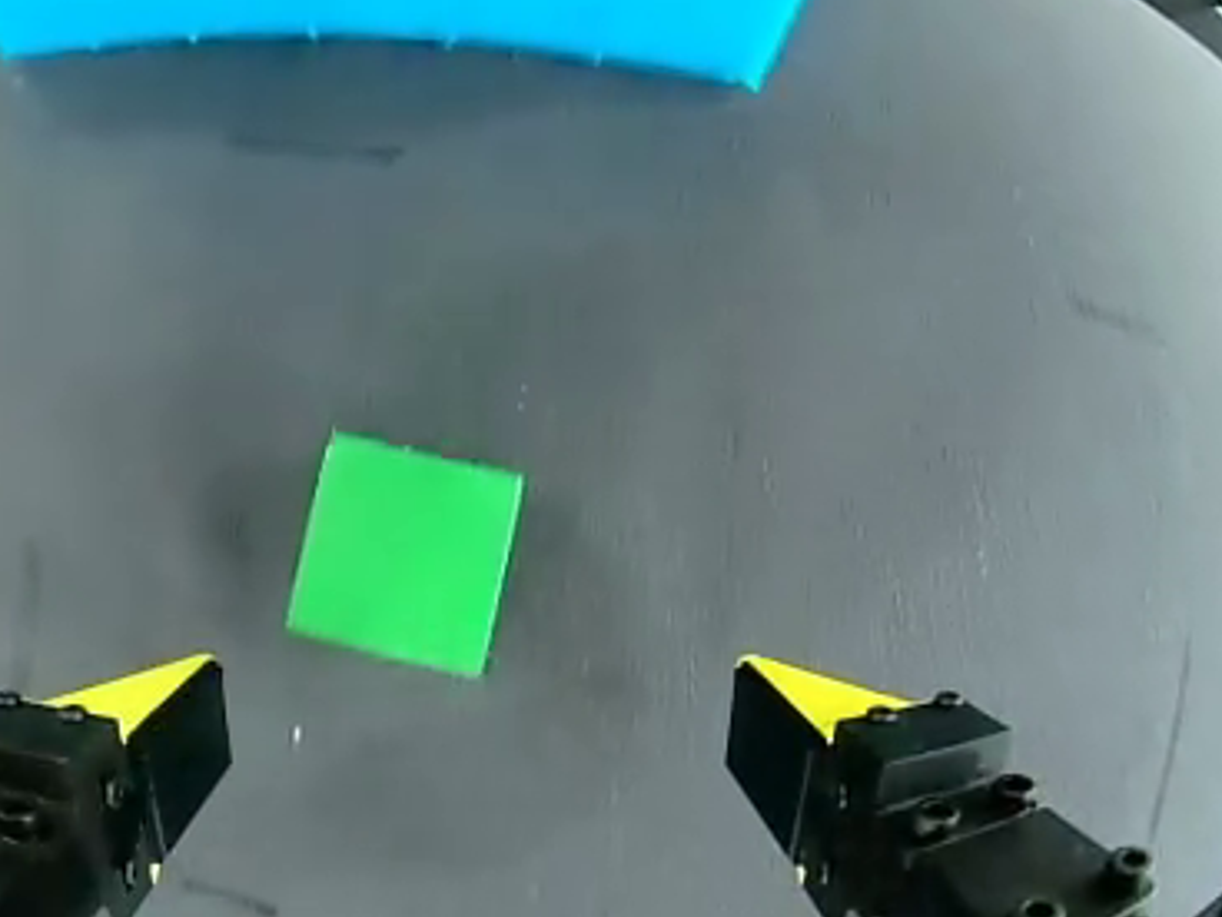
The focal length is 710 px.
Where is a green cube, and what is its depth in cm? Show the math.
Position in the image: (410, 529)
Endpoints: (305, 532), (503, 577)
Apparent span = sqrt((503 - 305)^2 + (577 - 532)^2) = 203 px
True span ≈ 2.9 cm
Distance = focal length * true span / apparent span = 710 * 2.9 / 203 = 10.1 cm
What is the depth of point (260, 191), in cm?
13.8
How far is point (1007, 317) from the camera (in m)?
0.131
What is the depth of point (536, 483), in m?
0.124
